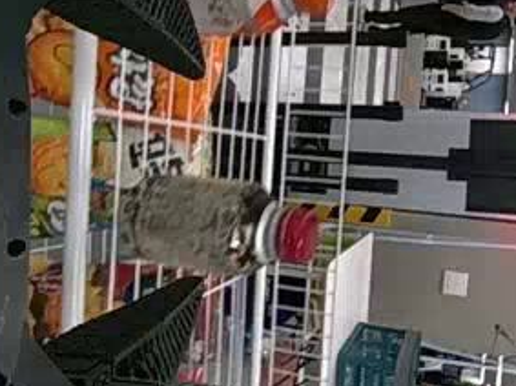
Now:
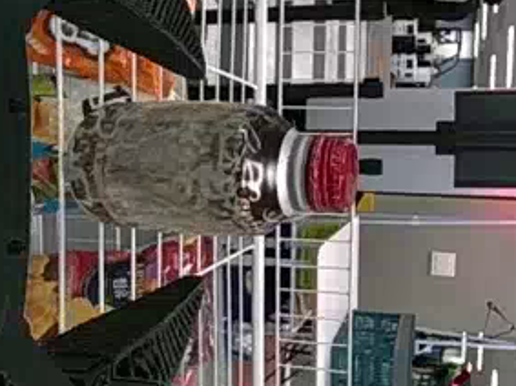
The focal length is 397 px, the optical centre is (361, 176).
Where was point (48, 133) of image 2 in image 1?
[103, 171]
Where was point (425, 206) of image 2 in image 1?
[441, 226]
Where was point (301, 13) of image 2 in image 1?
[331, 38]
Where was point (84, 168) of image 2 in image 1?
[131, 223]
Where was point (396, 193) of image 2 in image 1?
[411, 211]
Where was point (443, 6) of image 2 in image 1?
[474, 26]
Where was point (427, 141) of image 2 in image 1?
[440, 166]
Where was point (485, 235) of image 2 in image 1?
[499, 258]
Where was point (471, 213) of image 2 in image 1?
[486, 236]
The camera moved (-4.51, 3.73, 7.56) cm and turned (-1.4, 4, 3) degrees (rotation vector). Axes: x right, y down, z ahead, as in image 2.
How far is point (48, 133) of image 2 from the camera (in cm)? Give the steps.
In image 1: (103, 171)
Lens distortion: small
Corrected for the turn = (103, 171) rotated by (1.4, -4, -3) degrees = (61, 176)
Disparity in y = 176 − 133 = 43 px
Pixels from centre = 176 − 176 = 0 px
Depth = (focal length × move down − pixels from centre × move ahead) ÷ disparity = (397 × 3.73 − 0 × 7.56) ÷ 43 = (1480.81 − 0) ÷ 43 = 1480.81 ÷ 43 = 34.4 cm
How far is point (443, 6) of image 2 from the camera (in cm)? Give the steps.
In image 1: (474, 26)
Lens distortion: small
Corrected for the turn = (474, 26) rotated by (1.4, -4, -3) degrees = (437, 12)
Disparity in x = 437 − 443 = -6 px, too small to triangulate
Depth ≈ 376.5 cm
